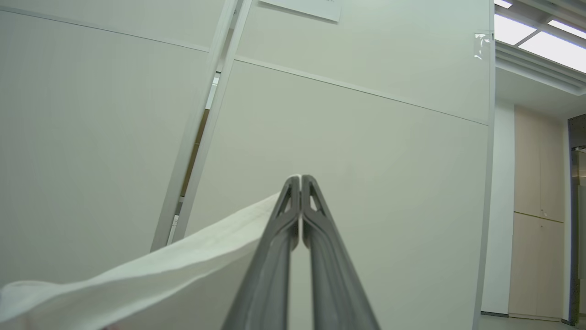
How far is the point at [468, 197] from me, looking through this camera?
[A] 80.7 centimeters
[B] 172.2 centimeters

[A]

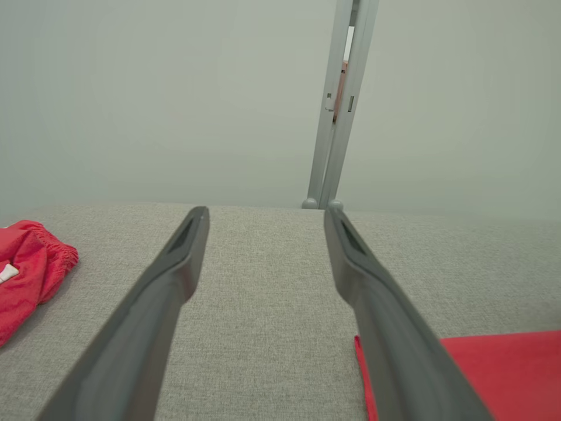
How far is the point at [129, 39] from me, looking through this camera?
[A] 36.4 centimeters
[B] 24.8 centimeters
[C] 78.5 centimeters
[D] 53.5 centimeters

[D]

